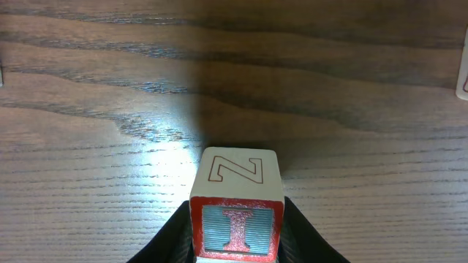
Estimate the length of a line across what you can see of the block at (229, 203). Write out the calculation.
Real size: about 2.9 cm
Endpoints: (190, 201), (283, 207)
Size in pixels = sqrt((283 - 190)^2 + (207 - 201)^2) = 93 px
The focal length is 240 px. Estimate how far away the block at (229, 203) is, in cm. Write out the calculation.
Distance from the camera = focal length * real size / size in pixels = 240 * 2.9 / 93 = 7.5 cm
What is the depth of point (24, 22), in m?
0.085
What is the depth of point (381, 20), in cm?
8.4
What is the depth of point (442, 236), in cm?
12.0
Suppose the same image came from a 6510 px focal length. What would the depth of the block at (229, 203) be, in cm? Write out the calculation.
Distance from the camera = focal length * real size / size in pixels = 6510 * 2.9 / 93 = 203.0 cm
